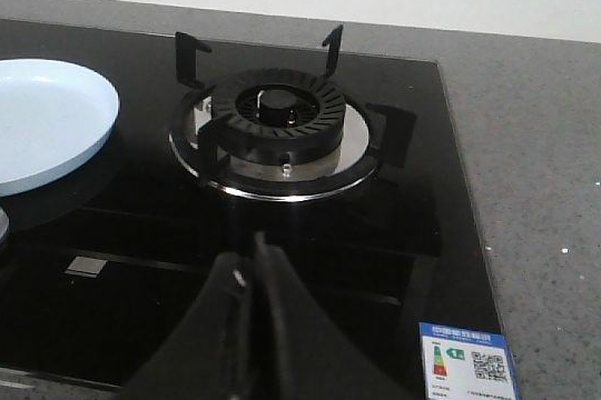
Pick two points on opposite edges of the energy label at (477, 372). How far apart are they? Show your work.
True size ≈ 4.7 cm
Edge pixels: (423, 372), (513, 372)
Size in pixels = 513 - 423 = 90 px
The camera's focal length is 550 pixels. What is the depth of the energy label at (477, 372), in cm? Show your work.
Depth = focal length * true size / size in pixels = 550 * 4.7 / 90 = 28.7 cm
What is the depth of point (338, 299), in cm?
32.4
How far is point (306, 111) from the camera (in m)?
0.45
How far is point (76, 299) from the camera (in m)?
0.32
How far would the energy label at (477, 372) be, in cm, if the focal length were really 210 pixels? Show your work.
Depth = focal length * true size / size in pixels = 210 * 4.7 / 90 = 11.0 cm
